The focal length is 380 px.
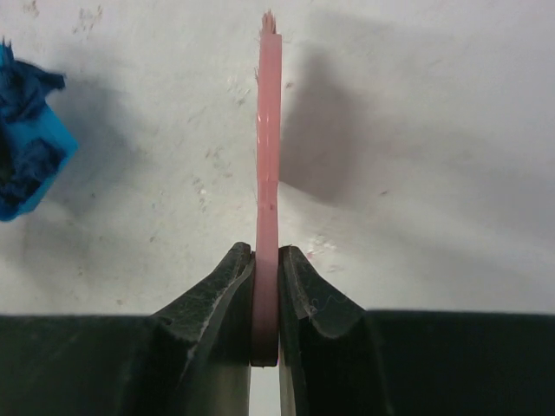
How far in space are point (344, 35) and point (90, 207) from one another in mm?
280

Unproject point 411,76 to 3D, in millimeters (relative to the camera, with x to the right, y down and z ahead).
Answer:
(90, -88, 253)

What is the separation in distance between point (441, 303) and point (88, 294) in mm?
336

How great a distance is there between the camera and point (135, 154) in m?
0.338

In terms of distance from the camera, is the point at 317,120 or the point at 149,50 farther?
the point at 149,50

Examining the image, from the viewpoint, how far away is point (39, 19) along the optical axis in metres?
0.352

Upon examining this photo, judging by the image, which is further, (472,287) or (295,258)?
(472,287)

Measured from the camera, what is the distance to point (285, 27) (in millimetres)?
276

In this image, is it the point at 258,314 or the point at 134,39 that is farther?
the point at 134,39

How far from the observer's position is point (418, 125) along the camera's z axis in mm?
256

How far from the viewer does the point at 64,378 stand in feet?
0.096

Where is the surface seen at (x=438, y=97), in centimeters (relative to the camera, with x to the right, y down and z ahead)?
(10.7, -7.3, 24.9)

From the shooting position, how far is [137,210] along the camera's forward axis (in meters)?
0.348

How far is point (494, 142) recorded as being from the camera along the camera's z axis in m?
0.243

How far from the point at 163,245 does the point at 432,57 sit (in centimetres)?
26.4

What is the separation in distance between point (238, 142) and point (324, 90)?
0.079 m

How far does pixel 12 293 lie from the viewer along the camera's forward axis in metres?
0.427

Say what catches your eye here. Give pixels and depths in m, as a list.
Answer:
- pink brush (268, 139): 0.160 m
